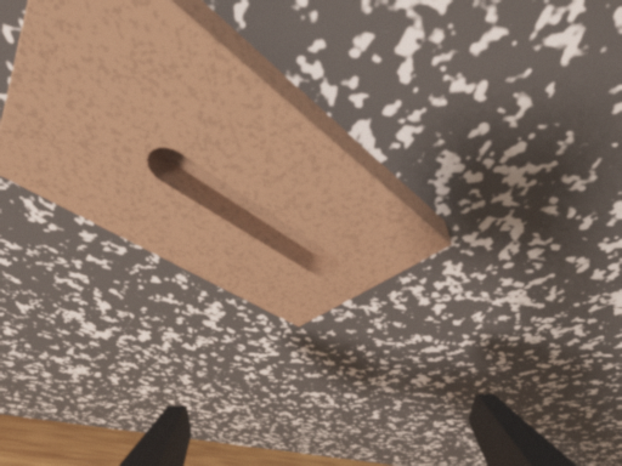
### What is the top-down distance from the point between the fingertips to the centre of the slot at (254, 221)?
5 cm

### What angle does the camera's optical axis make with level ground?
45 deg

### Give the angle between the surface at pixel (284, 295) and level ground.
0 deg

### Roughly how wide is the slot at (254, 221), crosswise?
1 cm

